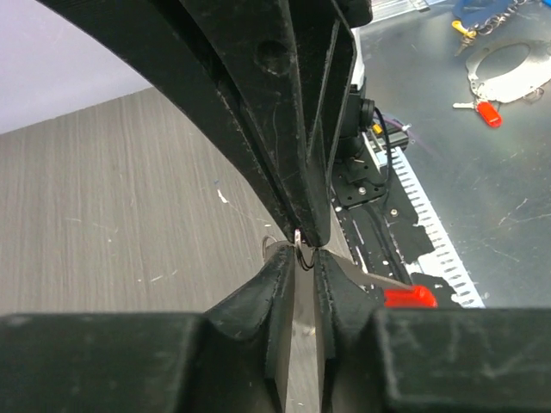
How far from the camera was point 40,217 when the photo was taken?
2.036 ft

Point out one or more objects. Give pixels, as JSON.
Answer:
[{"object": "keyring", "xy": [299, 243]}]

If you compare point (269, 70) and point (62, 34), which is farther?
point (62, 34)

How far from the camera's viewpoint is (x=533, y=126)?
52.2 cm

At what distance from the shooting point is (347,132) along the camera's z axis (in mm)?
457

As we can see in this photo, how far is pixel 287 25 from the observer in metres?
0.08

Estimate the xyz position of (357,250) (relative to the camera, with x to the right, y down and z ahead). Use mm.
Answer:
(111, 59, 491)

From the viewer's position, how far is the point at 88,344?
34mm

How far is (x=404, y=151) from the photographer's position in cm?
54.6

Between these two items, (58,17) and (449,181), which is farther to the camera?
(58,17)

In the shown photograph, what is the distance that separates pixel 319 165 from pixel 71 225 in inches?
22.44

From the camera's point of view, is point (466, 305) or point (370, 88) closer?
point (466, 305)

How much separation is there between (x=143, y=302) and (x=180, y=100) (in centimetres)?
47.1

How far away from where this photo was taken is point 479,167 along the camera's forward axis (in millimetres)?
509

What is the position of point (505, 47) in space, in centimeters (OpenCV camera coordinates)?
(39.1, -27.0, 59.6)

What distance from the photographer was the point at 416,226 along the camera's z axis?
0.49 metres

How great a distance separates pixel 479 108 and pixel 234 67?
575mm

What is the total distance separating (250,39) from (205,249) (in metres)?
0.47
